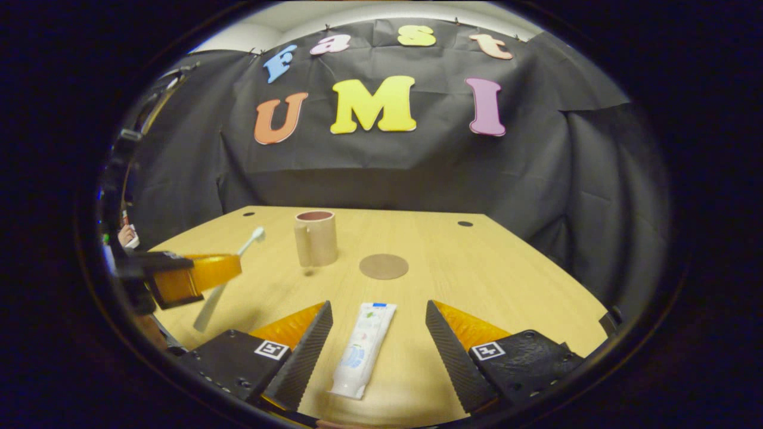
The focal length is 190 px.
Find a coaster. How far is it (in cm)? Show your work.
Location: (384, 267)
Endpoints: (359, 266), (408, 266)
Apparent size = 408 - 359 = 49 px
Real size ~ 9.4 cm
Distance from the camera = focal length * real size / apparent size = 190 * 9.4 / 49 = 36.4 cm
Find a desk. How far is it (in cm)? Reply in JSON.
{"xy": [477, 280], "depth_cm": 29.8}
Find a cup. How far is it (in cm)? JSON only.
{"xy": [315, 238], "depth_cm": 33.3}
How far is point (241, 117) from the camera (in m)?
0.742
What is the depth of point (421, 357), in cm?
15.5
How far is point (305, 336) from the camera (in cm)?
8.5
